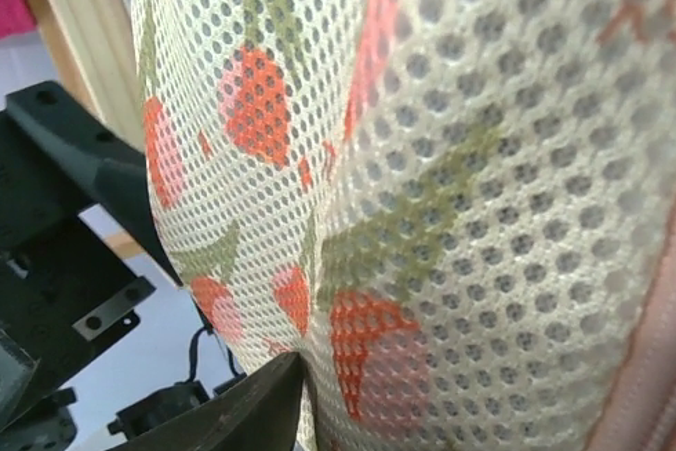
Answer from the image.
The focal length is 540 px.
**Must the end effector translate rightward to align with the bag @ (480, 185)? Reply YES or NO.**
YES

